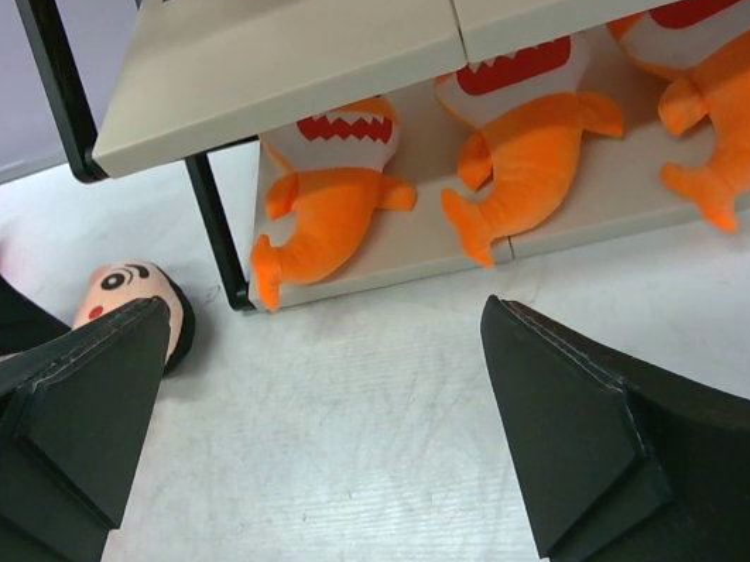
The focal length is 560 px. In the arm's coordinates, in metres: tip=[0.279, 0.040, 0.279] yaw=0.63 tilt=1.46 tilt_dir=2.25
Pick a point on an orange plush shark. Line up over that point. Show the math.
Orange plush shark: pixel (520, 103)
Going straight down, the gripper lands at: (498, 475)
Offset right in the image ~ 0.071 m
Offset up in the image ~ 0.244 m
Image right, in the arm's axes = (cos(yaw), sin(yaw)) = (cos(0.63), sin(0.63)) = (0.808, 0.589)
Image up, in the arm's axes = (-sin(yaw), cos(yaw)) = (-0.589, 0.808)
Move = offset right * image right + offset up * image up = 0.071 * (0.808, 0.589) + 0.244 * (-0.589, 0.808) = (-0.086, 0.239) m
Goal = tip + move = (0.279, 0.040) + (-0.086, 0.239) = (0.193, 0.279) m
Distance to move = sqrt((-0.086)**2 + 0.239**2) = 0.254 m
Lined up already (within 0.02 m)? 0.254 >= 0.02, so no
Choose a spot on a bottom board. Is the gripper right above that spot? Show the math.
Bottom board: pixel (617, 198)
Going straight down, the gripper lands at: (498, 475)
Offset right in the image ~ 0.121 m
Offset up in the image ~ 0.181 m
Image right, in the arm's axes = (cos(yaw), sin(yaw)) = (cos(0.63), sin(0.63)) = (0.808, 0.589)
Image up, in the arm's axes = (-sin(yaw), cos(yaw)) = (-0.589, 0.808)
Move = offset right * image right + offset up * image up = 0.121 * (0.808, 0.589) + 0.181 * (-0.589, 0.808) = (-0.009, 0.218) m
Goal = tip + move = (0.279, 0.040) + (-0.009, 0.218) = (0.270, 0.258) m
Distance to move = sqrt((-0.009)**2 + 0.218**2) = 0.218 m
Lined up (within 0.02 m)? 0.218 >= 0.02, so no
